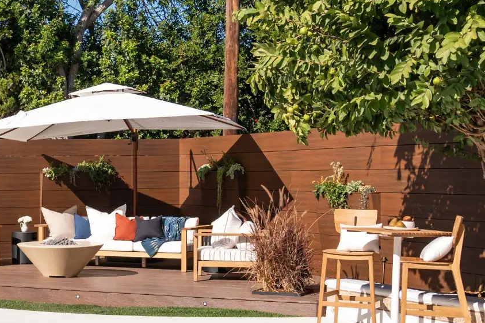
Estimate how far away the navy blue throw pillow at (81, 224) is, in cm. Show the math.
Edge pixels: (76, 213), (76, 239)
Actual span: about 34.4 cm
Apparent span = 239 - 213 = 26 px
Focal length: about 770 px
Distance = focal length * actual span / apparent span = 770 * 34.4 / 26 = 1018.8 cm
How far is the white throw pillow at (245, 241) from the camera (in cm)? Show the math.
Edge pixels: (246, 220), (245, 250)
Actual span: about 33.1 cm
Apparent span = sqrt((246 - 245)^2 + (250 - 220)^2) = 30 px
Distance = focal length * actual span / apparent span = 770 * 33.1 / 30 = 849.6 cm
